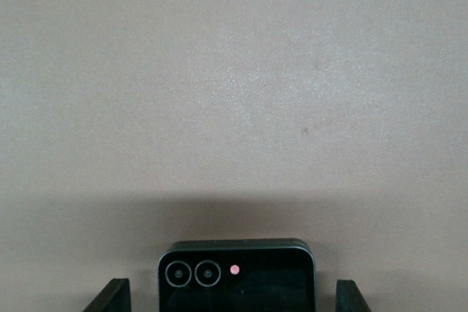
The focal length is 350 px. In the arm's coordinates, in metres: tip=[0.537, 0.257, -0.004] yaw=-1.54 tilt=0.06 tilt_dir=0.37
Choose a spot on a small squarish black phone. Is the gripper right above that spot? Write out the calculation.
Small squarish black phone: pixel (236, 305)
Spot straight below the gripper: (233, 287)
Gap right in the picture ≈ 0.002 m
Gap up in the picture ≈ -0.004 m
Picture right, in the arm's axes = (cos(yaw), sin(yaw)) = (cos(-1.54), sin(-1.54)) = (0.031, -1.000)
Picture up, in the arm's axes = (-sin(yaw), cos(yaw)) = (1.000, 0.031)
Move = gap right · picture right + gap up · picture up = 0.002 · (0.031, -1.000) + (-0.004) · (1.000, 0.031) = (-0.004, -0.002) m
Goal = tip + move = (0.537, 0.257) + (-0.004, -0.002) = (0.533, 0.255) m
Length of the move = √((-0.004)² + (-0.002)²) = 0.004 m
Lined up (within 0.02 m)? 0.004 < 0.02, so yes
